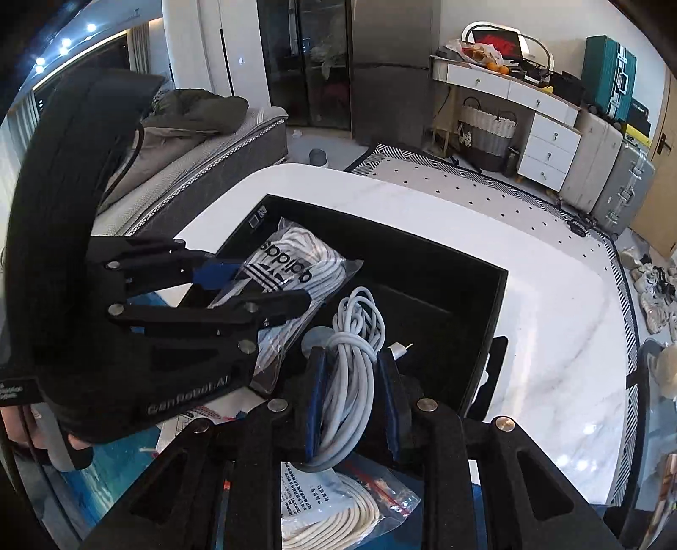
The bed @ 203,140 lies at a distance from the box @ 499,296 of about 41.1 inches.
From the point at 141,369 to the point at 318,369 it is 2.6 inches.
From the lens, the point at 532,223 is about 45.2 inches away.
The point at 318,369 lies at roughly 3.9 inches from the camera.
Measured from the camera, the closer of the bed @ 203,140 and the point at 520,177 is the bed @ 203,140.
